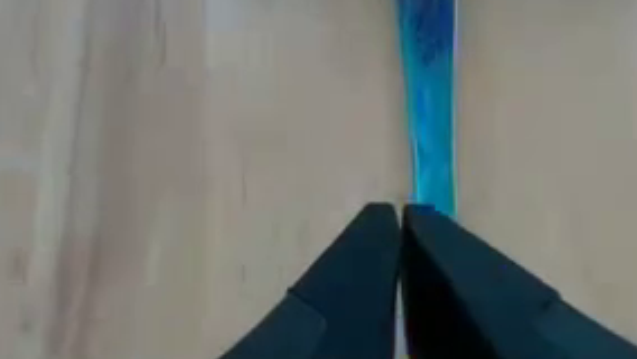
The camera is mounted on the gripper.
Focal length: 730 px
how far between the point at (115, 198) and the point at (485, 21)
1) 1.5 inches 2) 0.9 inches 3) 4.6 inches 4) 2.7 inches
3)
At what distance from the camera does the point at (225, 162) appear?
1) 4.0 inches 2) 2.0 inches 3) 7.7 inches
3)
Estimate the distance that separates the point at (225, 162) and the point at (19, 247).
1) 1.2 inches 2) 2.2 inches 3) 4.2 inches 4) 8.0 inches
2)
